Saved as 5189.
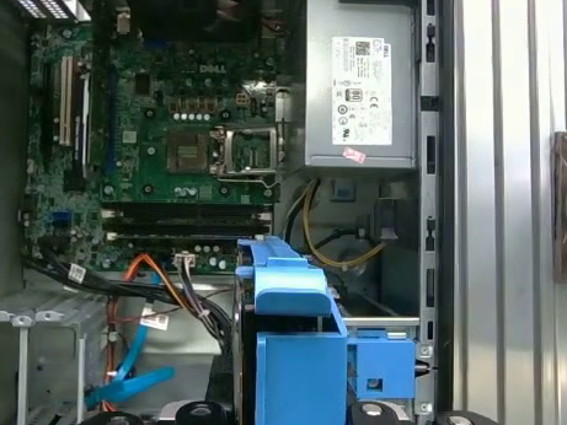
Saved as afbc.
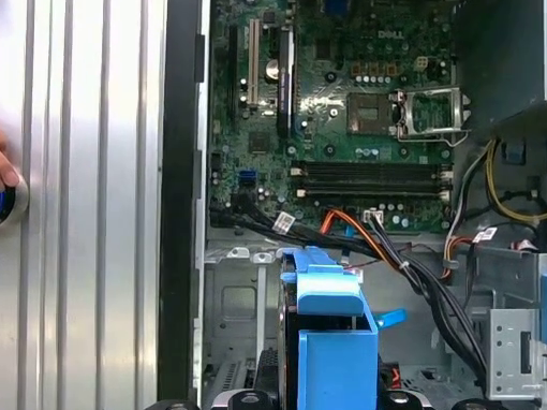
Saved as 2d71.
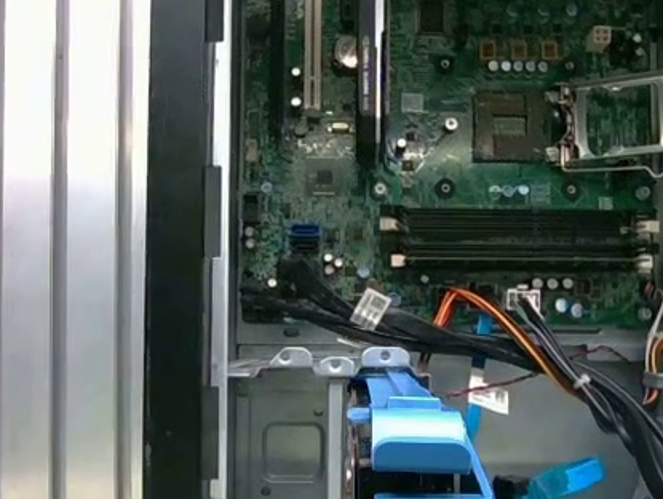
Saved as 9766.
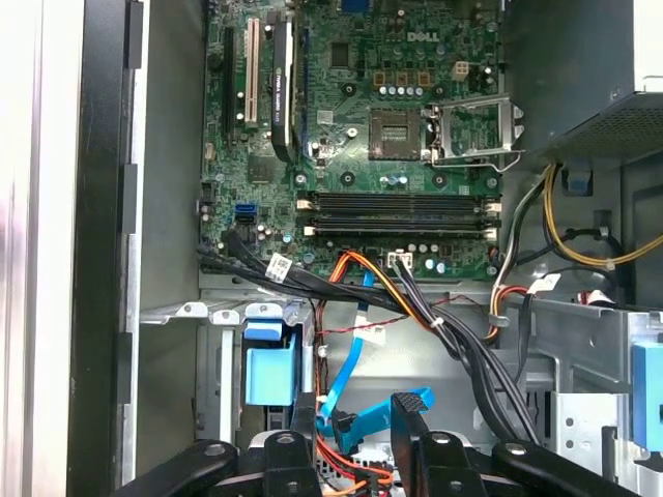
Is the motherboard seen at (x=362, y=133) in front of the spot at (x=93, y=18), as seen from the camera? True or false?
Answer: false
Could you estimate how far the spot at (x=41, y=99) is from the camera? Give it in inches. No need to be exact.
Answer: approx. 14 inches
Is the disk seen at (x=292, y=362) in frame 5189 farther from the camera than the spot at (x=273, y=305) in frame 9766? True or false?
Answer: false
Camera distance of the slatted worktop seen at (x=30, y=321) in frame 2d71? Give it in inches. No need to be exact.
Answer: approx. 15 inches
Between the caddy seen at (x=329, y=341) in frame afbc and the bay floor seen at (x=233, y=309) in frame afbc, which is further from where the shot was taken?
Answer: the bay floor
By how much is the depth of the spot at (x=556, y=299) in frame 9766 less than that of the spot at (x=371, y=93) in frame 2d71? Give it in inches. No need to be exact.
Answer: 2 inches
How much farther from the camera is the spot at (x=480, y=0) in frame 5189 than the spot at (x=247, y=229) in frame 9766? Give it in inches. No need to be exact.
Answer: 8 inches
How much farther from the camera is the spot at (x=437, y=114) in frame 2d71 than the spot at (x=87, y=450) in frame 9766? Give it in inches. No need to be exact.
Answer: 8 inches
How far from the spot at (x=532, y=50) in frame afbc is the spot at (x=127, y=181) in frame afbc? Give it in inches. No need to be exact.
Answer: approx. 15 inches
